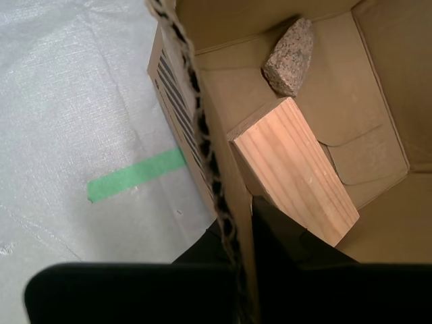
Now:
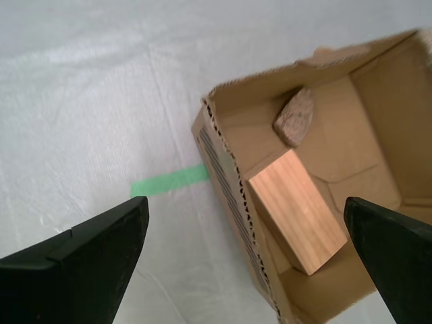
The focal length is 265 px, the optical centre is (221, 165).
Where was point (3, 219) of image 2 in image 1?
out of view
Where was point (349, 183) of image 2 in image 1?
[353, 148]
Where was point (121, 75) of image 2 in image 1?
[53, 47]
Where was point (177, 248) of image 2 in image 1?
[155, 253]
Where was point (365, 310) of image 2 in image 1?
hidden
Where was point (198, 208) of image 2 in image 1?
[175, 202]
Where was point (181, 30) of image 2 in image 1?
out of view
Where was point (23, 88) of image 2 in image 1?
out of view
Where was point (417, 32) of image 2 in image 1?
out of view
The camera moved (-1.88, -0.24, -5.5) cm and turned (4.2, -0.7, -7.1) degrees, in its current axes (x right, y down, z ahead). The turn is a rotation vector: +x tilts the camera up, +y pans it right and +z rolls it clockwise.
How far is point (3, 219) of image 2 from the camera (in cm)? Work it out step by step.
In image 1: out of view, so can't triangulate
Depth ≈ 24.4 cm
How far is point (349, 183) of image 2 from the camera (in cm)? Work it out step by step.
In image 1: (353, 148)
Lens distortion: small
Corrected for the turn = (353, 148) rotated by (-4.2, 0.7, 7.1) degrees = (357, 184)
Shift in x = 357 − 349 = 8 px, too small to triangulate
Depth ≈ 33.2 cm
